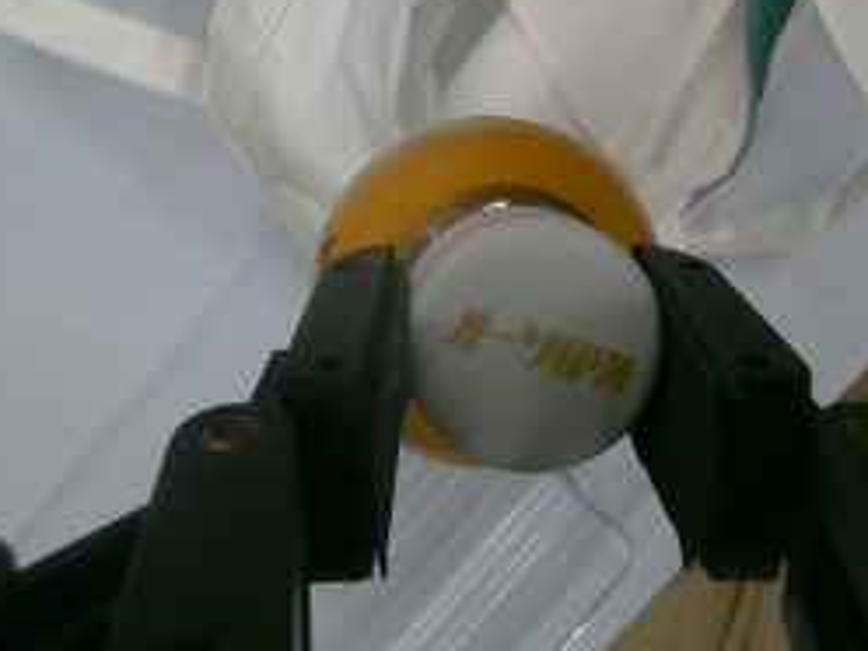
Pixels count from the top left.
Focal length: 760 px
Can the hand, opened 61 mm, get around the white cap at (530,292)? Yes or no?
Yes.

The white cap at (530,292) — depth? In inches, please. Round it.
Somewhere near 3 in.

